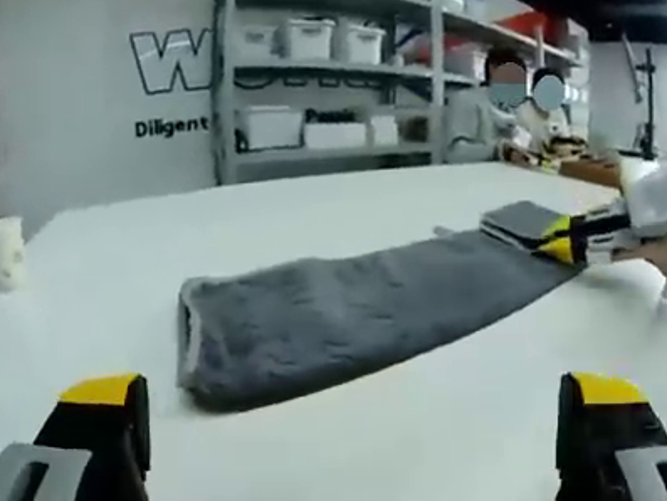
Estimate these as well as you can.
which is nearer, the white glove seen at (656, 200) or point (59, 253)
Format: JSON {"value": "white glove seen at (656, 200)"}
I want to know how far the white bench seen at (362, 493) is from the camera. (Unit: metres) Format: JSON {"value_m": 0.149}
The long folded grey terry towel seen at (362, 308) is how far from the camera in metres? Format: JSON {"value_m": 0.304}
